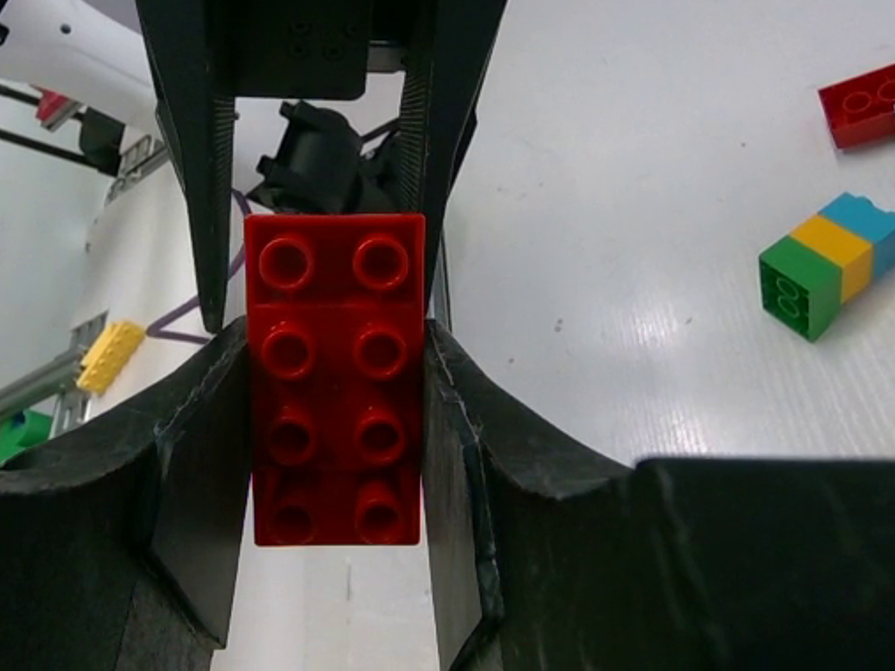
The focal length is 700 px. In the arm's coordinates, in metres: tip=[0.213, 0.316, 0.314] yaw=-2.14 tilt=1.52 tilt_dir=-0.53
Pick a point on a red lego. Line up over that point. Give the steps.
Red lego: at (334, 281)
Spot straight below the gripper: (734, 565)
Offset right in the image ≈ 0.016 m, after correcting for the viewing angle (in raw pixels, the point is left of the landing spot)
Offset up in the image ≈ -0.005 m, after correcting for the viewing angle (in raw pixels, the point is above the landing spot)
Image right, in the arm's axes = (cos(yaw), sin(yaw)) = (cos(-2.14), sin(-2.14)) = (-0.539, -0.842)
Image up, in the arm's axes = (-sin(yaw), cos(yaw)) = (0.842, -0.539)
Move = offset right × image right + offset up × image up = 0.016 × (-0.539, -0.842) + (-0.005) × (0.842, -0.539) = (-0.013, -0.011) m
New position = tip + move = (0.213, 0.316) + (-0.013, -0.011) = (0.200, 0.305) m
Distance to move = √((-0.013)² + (-0.011)²) = 0.017 m
Lined up already (within 0.02 m)? 0.017 < 0.02, so yes
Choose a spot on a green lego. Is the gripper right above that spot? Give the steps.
Green lego: at (800, 283)
Spot straight below the gripper: (734, 565)
Offset right in the image ≈ 0.076 m
Offset up in the image ≈ 0.108 m
Image right, in the arm's axes = (cos(yaw), sin(yaw)) = (cos(-2.14), sin(-2.14)) = (-0.539, -0.842)
Image up, in the arm's axes = (-sin(yaw), cos(yaw)) = (0.842, -0.539)
Move = offset right × image right + offset up × image up = 0.076 × (-0.539, -0.842) + 0.108 × (0.842, -0.539) = (0.050, -0.122) m
New position = tip + move = (0.213, 0.316) + (0.050, -0.122) = (0.263, 0.194) m
Distance to move = √(0.050² + (-0.122)²) = 0.132 m
Lined up (within 0.02 m)? 0.132 ≥ 0.02, so no
